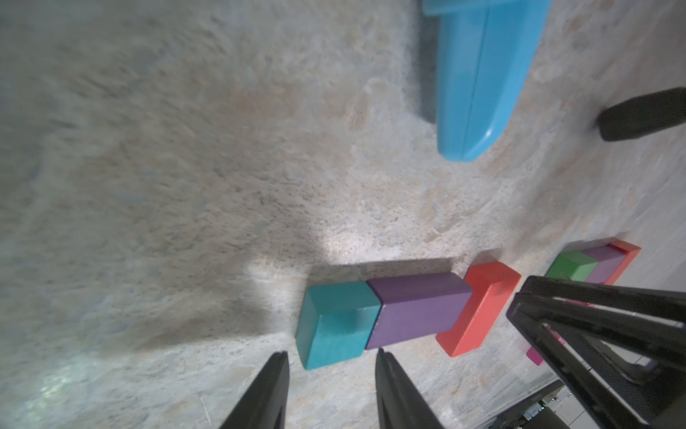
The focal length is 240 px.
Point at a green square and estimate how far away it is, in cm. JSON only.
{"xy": [572, 265], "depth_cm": 18.0}
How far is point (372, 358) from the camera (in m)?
0.145
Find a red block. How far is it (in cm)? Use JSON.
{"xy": [491, 279], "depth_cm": 13.2}
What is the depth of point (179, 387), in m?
0.095
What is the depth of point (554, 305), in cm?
12.6
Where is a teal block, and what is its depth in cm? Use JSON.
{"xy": [341, 307], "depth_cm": 9.2}
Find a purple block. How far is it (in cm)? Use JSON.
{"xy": [422, 301], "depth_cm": 10.9}
